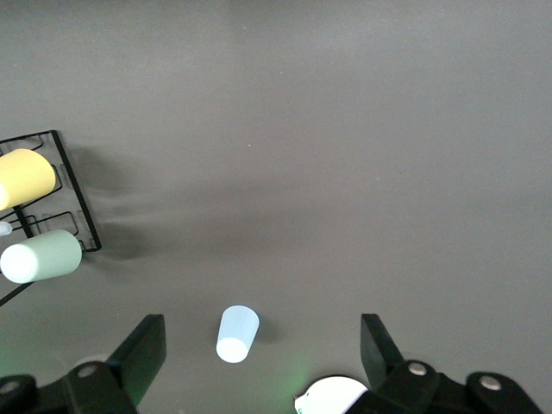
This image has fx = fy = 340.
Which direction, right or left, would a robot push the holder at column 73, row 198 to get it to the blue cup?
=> right
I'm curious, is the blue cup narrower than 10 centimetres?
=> yes
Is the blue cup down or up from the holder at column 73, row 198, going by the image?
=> down
